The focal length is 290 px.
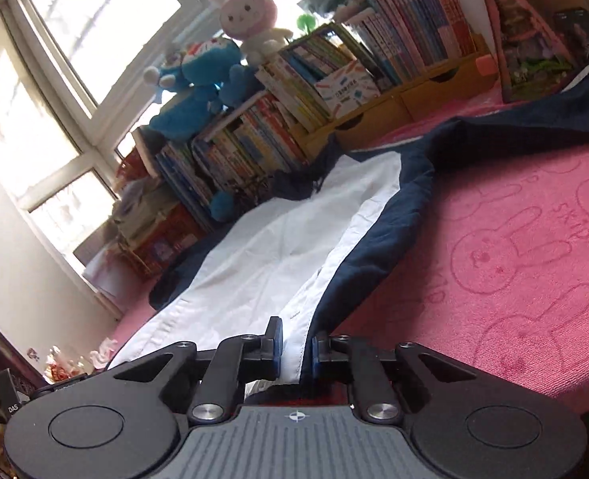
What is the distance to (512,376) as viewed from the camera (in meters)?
0.123

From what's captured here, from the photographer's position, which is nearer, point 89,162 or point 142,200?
point 142,200

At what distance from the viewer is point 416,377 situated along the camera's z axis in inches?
2.57

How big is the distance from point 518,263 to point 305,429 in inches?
8.23

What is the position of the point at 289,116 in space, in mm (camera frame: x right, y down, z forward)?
(-11, -298, 681)

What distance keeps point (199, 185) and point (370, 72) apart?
0.510m

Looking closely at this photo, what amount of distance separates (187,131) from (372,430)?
787mm

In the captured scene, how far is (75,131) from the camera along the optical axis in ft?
2.977

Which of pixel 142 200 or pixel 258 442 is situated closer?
pixel 258 442

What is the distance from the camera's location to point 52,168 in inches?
31.83

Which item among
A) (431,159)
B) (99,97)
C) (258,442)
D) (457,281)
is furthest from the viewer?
(99,97)

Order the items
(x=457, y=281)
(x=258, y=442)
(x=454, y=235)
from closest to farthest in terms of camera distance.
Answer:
(x=258, y=442) < (x=457, y=281) < (x=454, y=235)

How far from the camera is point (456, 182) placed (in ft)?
1.023

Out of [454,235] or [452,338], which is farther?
[454,235]

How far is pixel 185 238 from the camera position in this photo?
2.746 feet

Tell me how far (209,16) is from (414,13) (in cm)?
54.5

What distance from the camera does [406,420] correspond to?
0.052 metres

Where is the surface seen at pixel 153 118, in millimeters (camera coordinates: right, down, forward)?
(-362, -313, 660)

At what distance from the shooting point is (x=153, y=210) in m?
0.739

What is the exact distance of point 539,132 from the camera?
0.232 meters

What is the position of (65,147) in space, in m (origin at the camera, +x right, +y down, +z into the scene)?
(-0.914, -0.379, 0.889)

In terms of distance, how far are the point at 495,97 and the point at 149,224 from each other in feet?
2.861

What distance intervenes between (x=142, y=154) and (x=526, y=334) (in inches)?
34.07
